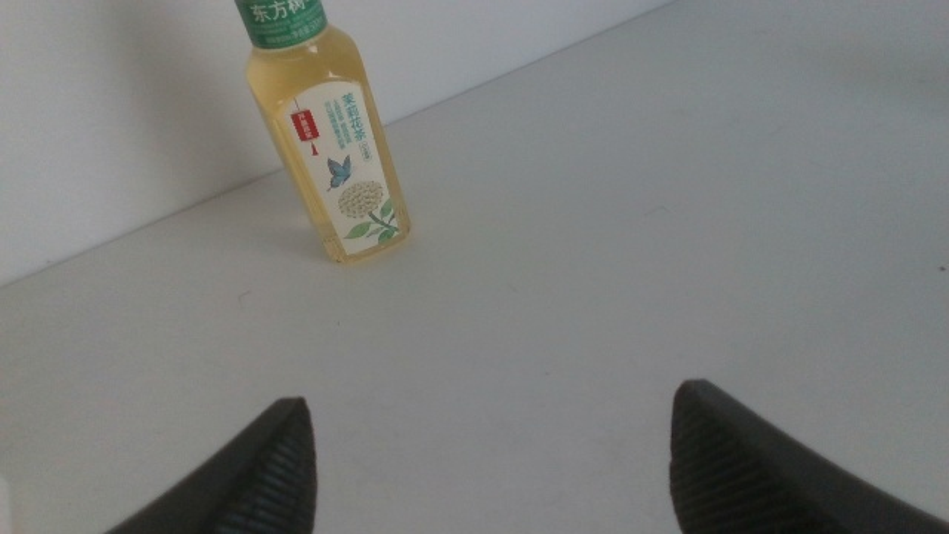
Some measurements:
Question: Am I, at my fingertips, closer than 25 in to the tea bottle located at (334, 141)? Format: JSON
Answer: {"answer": true}

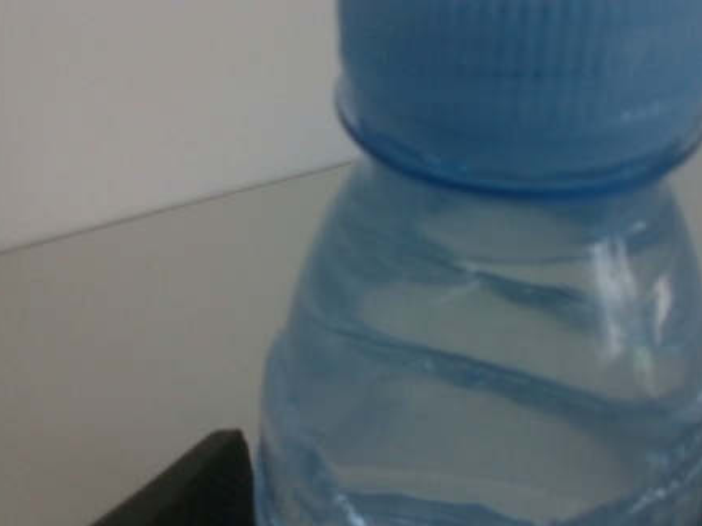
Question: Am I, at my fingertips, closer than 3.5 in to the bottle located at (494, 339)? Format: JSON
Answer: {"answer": false}

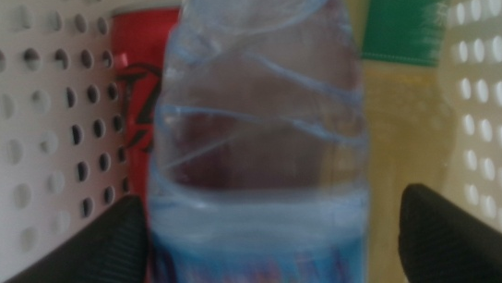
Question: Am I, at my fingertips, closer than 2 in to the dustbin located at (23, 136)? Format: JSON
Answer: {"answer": false}

